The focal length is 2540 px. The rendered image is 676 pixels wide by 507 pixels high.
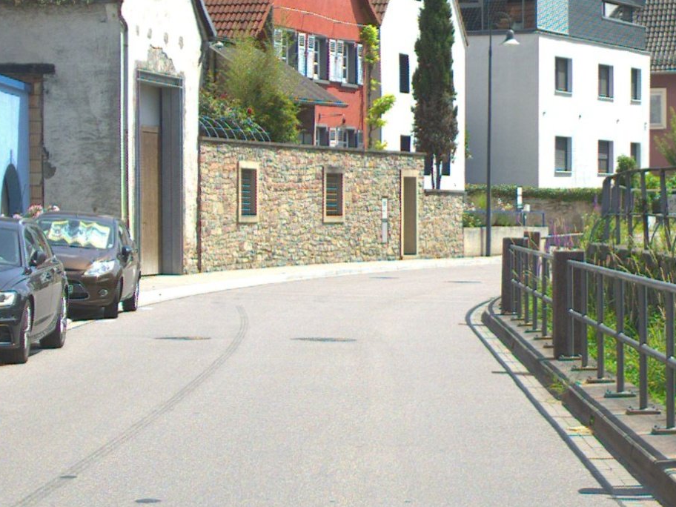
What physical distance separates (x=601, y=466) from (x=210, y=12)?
39143mm

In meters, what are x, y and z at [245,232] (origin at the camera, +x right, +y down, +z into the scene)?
(-2.07, -0.47, 56.96)

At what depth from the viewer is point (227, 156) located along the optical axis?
5595cm

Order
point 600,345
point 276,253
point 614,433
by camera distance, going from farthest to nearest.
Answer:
1. point 276,253
2. point 600,345
3. point 614,433

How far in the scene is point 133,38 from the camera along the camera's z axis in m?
50.1

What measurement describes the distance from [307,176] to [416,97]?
40.6 feet

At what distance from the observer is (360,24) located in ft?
234

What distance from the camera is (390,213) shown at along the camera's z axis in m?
66.2

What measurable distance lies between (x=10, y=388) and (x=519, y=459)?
663 centimetres

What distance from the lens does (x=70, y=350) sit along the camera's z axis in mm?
28253

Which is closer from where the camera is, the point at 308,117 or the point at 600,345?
the point at 600,345

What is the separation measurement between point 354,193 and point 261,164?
6988mm

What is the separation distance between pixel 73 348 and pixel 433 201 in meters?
41.4

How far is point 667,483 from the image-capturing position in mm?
15451

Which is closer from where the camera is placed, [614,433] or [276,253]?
[614,433]

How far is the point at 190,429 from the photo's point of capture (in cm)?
1876

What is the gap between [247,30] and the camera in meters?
65.8

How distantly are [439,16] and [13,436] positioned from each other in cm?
5532

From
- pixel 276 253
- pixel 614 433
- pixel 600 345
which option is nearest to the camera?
pixel 614 433

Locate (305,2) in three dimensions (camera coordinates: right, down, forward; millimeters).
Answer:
(-851, -6604, 67411)

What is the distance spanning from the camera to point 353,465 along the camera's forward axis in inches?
643

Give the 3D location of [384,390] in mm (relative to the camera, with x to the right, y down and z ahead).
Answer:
(425, 1243, 23088)

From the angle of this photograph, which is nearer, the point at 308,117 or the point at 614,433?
the point at 614,433
